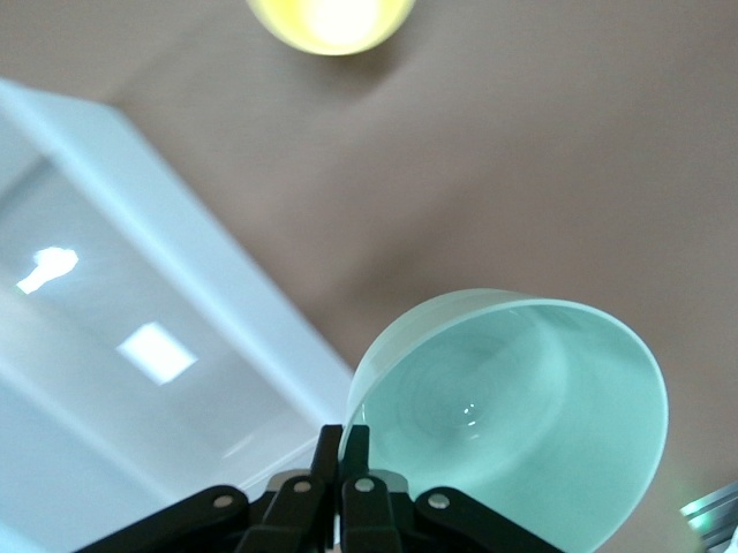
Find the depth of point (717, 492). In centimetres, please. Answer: 43.6 centimetres
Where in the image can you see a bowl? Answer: (519, 403)
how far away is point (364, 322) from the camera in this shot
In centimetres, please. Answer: 35.0 centimetres
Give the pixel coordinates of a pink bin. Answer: not in view
